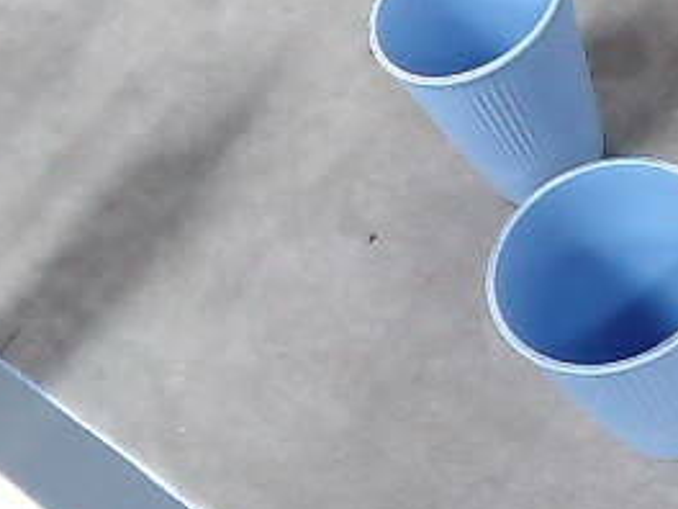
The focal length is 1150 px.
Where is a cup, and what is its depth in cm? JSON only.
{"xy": [478, 34], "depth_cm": 51.1}
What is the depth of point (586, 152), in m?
0.520
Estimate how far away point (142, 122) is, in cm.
66.2
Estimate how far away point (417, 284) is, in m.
0.543
